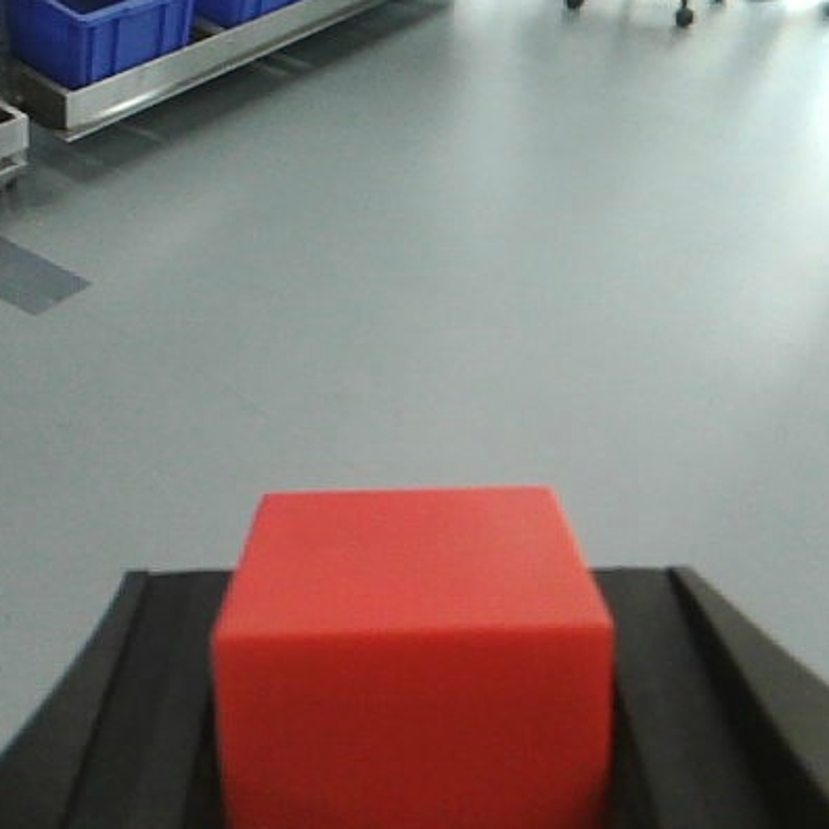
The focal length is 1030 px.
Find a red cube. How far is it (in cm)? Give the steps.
Position in the image: (415, 639)
Opposite edges: (216, 691), (610, 691)
Span in pixels = 610 - 216 = 394 px
Actual span ~ 3.5 cm
Depth = focal length * actual span / span in pixels = 1030 * 3.5 / 394 = 9.1 cm
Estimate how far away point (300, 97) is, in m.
2.67
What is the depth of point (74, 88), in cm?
202.5
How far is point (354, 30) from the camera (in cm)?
309.2
